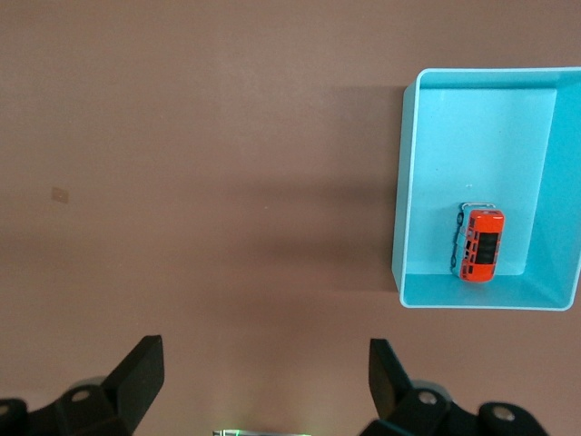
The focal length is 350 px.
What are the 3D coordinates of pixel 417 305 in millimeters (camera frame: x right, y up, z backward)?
(175, -121, -492)

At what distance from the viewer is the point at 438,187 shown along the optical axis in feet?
1.823

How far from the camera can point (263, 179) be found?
1.857 ft

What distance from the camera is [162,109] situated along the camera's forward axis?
0.549 m

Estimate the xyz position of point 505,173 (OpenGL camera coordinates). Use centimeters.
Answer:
(33.2, 7.3, -54.5)

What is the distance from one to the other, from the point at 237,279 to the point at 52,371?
0.425 m

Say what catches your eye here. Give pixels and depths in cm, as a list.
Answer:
- bus (480, 243): 51.7 cm
- blue box (405, 182): 48.9 cm

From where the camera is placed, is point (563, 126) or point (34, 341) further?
point (34, 341)

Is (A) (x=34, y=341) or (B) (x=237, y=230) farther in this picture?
(A) (x=34, y=341)

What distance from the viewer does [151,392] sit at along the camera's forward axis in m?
0.136

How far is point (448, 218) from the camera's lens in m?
0.567

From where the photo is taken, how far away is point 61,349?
2.176 ft

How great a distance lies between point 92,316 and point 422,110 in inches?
26.45

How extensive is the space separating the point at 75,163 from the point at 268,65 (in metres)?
0.354

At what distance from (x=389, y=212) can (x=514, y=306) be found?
0.218 metres

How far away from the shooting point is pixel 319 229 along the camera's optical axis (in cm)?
58.0

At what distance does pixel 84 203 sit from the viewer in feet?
1.942

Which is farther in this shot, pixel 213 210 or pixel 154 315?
pixel 154 315
